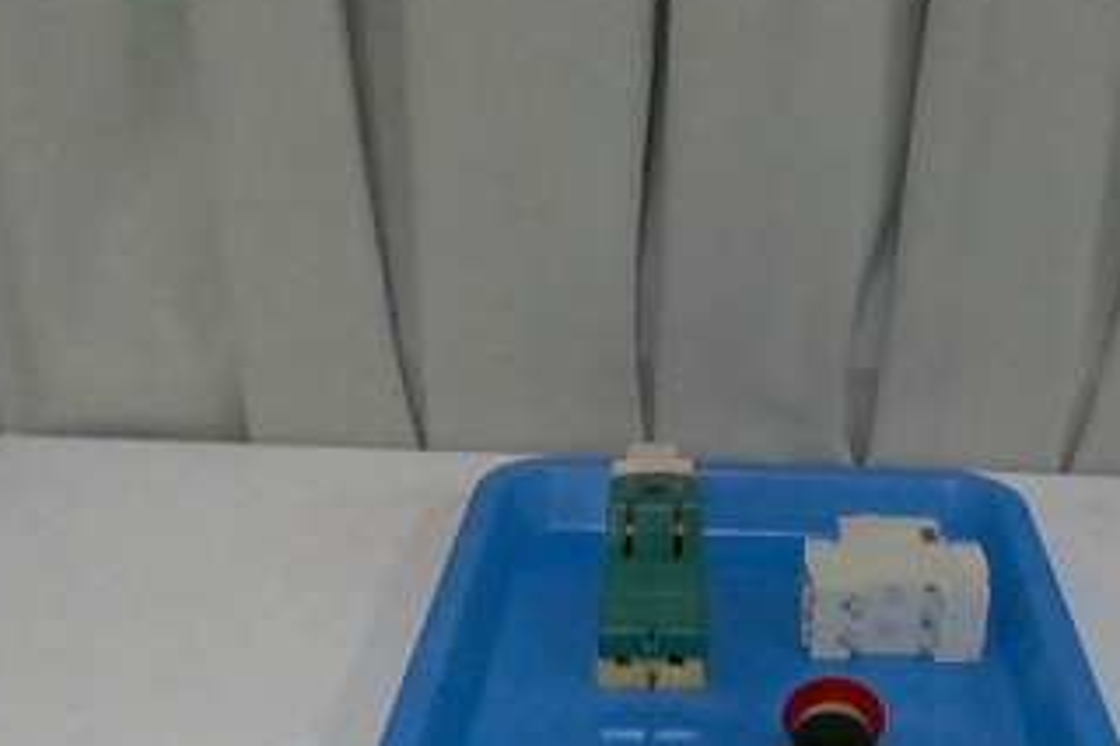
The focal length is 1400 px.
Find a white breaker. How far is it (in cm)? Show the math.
Pixel: (897, 590)
Opposite edges: (803, 585), (988, 590)
Size in the image = sqrt((988 - 803)^2 + (590 - 585)^2) = 185 px
True size: about 7.6 cm
Depth = focal length * true size / size in the image = 1400 * 7.6 / 185 = 57.5 cm
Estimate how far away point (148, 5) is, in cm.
62.1
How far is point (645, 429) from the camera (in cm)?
73.4
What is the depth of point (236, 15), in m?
0.612
